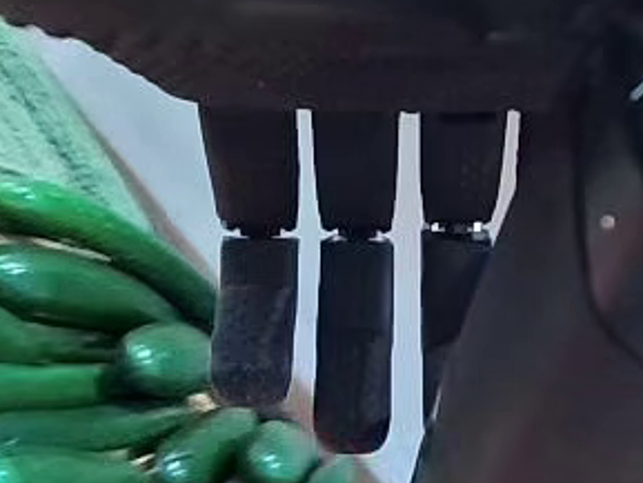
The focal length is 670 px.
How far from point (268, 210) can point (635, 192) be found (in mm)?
100

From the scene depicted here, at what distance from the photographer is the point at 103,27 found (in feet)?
0.217

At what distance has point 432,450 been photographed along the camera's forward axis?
0.246 feet

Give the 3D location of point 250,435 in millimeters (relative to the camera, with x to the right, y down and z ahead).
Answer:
(-45, 127, 447)

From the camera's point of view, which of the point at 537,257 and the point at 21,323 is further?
the point at 21,323

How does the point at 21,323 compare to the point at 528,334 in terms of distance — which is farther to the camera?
the point at 21,323

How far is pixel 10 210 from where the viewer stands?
404mm

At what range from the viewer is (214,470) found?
0.429m

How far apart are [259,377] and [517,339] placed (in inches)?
3.62

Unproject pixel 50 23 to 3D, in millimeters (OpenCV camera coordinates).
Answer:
(-24, -20, 67)

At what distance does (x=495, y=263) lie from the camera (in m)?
0.061

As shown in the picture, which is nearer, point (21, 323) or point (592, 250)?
point (592, 250)

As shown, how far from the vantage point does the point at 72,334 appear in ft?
1.401

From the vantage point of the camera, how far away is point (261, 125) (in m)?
0.128

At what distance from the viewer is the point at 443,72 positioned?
6.6 cm

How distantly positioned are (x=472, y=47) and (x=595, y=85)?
0.46 inches

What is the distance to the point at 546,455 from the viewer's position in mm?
58

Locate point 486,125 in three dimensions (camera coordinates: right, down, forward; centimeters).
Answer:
(3.2, -2.2, 12.7)

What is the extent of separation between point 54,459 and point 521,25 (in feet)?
1.081

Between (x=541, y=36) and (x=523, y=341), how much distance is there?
26mm

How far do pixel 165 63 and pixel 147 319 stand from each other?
0.414m
